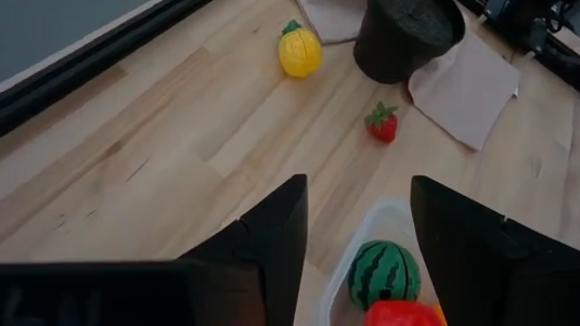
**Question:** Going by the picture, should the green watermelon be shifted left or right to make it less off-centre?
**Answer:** Left.

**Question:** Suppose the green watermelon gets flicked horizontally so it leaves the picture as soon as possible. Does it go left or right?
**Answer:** Right.

